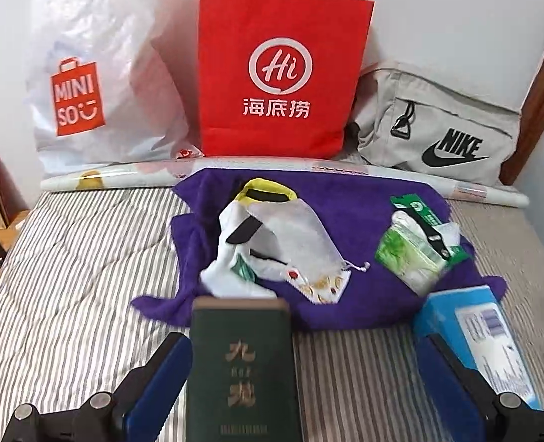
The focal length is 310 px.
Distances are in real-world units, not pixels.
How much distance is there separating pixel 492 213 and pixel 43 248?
0.73m

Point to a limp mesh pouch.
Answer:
(295,238)

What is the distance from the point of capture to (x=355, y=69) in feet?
1.28

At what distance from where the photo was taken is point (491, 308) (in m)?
0.25

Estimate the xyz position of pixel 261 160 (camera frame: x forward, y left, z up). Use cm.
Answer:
(42.4, 1.6, 8.4)

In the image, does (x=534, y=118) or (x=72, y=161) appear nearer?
(x=72, y=161)

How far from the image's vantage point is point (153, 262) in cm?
33.4

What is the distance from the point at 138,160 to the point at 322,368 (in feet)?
1.18

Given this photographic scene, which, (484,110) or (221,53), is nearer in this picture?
(221,53)

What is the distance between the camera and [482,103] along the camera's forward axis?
42.5 cm

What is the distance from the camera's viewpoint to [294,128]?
1.491 ft

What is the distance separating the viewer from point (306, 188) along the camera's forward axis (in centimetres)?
41.5

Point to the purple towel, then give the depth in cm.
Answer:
(350, 306), 27.0 cm

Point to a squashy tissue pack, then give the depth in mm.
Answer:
[405, 256], 314 mm

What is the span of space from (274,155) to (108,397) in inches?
17.52

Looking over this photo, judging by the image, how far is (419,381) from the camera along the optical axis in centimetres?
24.9

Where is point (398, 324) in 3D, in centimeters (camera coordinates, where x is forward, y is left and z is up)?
(29.4, -13.4, -10.9)

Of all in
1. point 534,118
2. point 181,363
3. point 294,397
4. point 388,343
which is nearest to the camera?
point 181,363

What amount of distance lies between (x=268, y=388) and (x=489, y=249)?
0.41m

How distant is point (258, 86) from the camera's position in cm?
40.6
